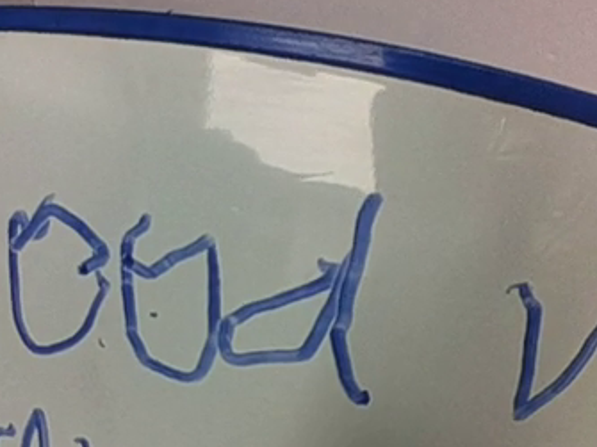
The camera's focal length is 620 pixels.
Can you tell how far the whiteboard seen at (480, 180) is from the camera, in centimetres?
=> 10.1 cm
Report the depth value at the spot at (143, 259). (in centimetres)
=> 11.4 cm
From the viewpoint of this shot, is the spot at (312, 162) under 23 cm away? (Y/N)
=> Y
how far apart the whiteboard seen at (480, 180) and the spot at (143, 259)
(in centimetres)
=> 6.3 cm
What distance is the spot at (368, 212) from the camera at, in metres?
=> 0.106 m
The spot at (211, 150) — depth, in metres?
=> 0.109 m
